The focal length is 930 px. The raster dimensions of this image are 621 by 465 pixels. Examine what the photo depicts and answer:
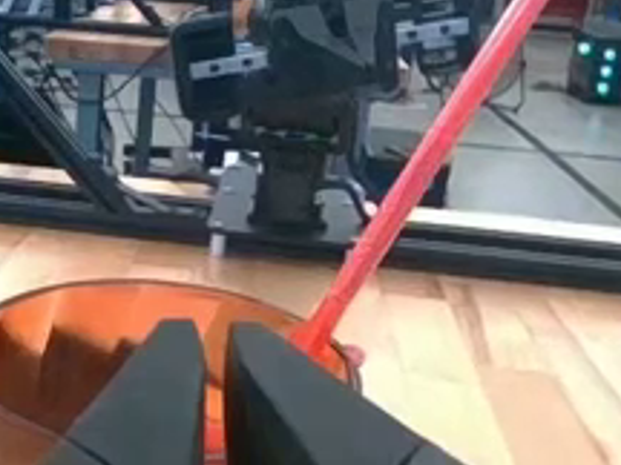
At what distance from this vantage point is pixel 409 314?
632 mm

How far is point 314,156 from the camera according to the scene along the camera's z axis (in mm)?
681

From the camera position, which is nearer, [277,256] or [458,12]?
[458,12]

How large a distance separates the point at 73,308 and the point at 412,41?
16.57 inches

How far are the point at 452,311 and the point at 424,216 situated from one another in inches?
6.01

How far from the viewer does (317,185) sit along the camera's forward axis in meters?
0.69

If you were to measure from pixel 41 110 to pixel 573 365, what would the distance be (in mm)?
412

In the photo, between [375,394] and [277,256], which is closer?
[375,394]

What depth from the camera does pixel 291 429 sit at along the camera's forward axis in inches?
3.10

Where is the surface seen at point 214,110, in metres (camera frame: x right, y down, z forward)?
(-0.062, -0.077, 0.581)

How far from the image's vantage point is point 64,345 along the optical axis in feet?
0.62

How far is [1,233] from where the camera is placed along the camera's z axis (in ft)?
2.21

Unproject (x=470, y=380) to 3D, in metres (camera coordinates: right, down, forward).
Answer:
(0.086, 0.083, 0.554)

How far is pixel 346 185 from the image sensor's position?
0.71 meters

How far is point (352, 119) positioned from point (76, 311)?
489mm

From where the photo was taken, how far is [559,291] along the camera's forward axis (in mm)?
704

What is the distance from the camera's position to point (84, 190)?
2.346 feet

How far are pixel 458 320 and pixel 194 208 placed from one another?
0.764 feet

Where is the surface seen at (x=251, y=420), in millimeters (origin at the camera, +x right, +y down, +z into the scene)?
(-6, 18, 89)

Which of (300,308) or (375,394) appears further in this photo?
(300,308)

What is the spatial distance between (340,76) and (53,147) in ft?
0.84
